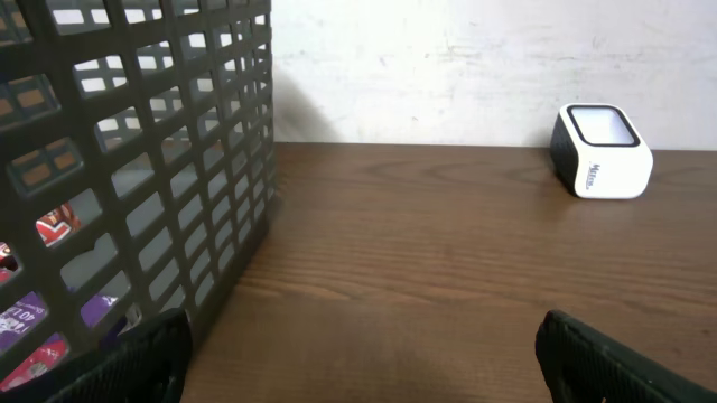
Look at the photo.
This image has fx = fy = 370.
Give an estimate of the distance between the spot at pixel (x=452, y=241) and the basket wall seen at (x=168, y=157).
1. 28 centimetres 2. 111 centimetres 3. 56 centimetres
1.

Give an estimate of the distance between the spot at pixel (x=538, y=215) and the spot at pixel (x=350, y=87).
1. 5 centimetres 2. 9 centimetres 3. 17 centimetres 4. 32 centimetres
4.

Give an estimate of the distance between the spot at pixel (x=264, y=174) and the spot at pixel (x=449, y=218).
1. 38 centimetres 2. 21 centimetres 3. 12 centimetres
2.

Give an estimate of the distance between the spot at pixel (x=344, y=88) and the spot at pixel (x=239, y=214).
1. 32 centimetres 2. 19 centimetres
1.

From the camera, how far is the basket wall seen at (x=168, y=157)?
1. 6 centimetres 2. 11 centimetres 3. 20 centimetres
3.

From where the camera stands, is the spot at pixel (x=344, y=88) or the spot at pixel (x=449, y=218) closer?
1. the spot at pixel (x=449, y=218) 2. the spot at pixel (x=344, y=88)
1.

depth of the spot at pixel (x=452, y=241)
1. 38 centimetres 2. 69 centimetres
1.

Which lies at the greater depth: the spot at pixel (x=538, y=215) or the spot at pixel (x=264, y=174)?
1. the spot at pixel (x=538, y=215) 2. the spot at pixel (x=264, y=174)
1.

